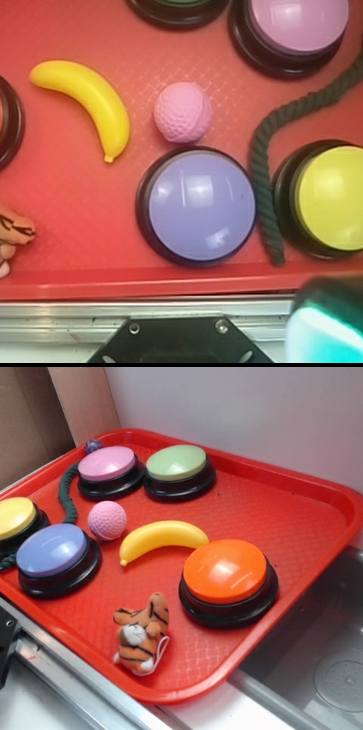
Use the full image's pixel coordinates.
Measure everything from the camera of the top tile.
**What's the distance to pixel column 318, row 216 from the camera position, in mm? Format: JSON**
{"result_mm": 280}

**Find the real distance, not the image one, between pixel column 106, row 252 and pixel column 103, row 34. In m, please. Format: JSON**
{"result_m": 0.165}

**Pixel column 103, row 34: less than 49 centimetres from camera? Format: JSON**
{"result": true}

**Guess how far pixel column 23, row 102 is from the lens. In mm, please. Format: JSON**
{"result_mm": 296}

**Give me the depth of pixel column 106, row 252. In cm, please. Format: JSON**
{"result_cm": 29.1}

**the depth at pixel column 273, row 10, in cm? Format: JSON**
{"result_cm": 28.6}

